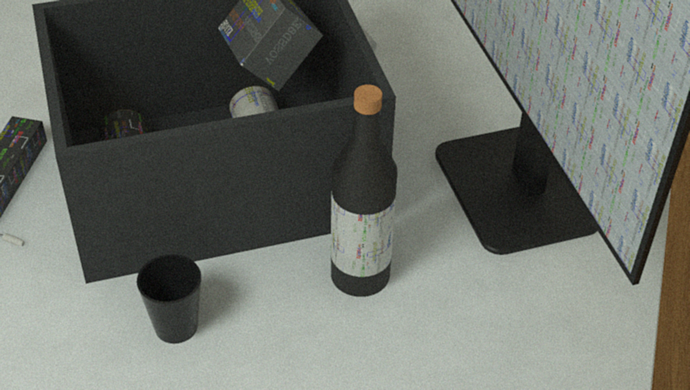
Q1. depth from camera for the cup at [171, 287]
Give it in m.
A1. 1.31

Q2. Estimate the camera's range to the box at [269, 38]. Give it in m.
A2. 1.35

Q3. What is the direct line distance between the box at [269, 38] and the plug at [12, 240], in m?
A3. 0.42

Q4. What is the depth value of the spot at pixel [189, 119], in m?
A4. 1.58

Q5. Give me the depth of the spot at pixel [224, 88]. Give it in m.
A5. 1.58

Q6. How far would I have to move to get from the cup at [171, 287] to the bottle at [363, 203] in a straight line, in m?
A6. 0.26

Q7. depth of the bottle at [363, 203]
Give it in m.
A7. 1.24

